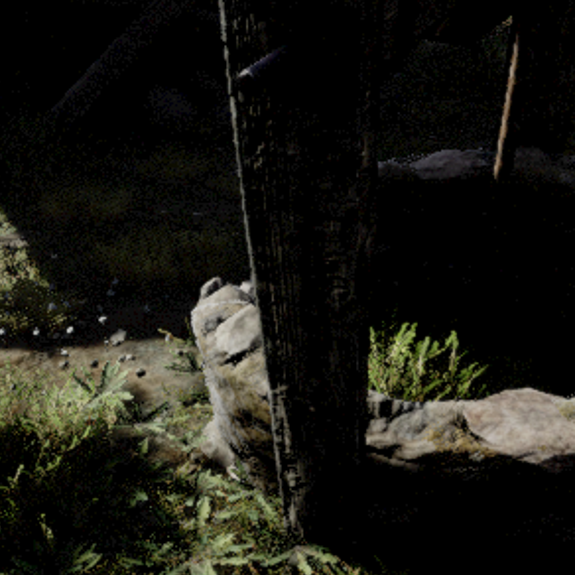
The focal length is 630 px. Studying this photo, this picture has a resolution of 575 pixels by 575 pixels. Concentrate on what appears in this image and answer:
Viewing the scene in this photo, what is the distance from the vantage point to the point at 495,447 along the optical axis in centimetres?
180

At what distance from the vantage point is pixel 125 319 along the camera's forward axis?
3946mm

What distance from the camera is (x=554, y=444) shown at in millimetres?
1797

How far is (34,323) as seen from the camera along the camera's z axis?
3698 mm

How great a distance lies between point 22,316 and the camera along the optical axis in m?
3.77

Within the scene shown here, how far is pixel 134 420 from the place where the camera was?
2.86 m

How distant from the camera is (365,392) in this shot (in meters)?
1.70

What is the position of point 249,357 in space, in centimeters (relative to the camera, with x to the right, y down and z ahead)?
(-14, 25, 218)

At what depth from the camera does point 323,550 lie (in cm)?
213

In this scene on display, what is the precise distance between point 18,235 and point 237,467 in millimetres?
3745

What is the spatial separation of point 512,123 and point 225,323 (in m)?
1.10

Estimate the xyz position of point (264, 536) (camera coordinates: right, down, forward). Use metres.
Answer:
(-0.08, 0.90, 2.17)

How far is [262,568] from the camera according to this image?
209cm

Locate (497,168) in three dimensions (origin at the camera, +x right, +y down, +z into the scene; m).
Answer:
(0.65, -0.36, 2.30)
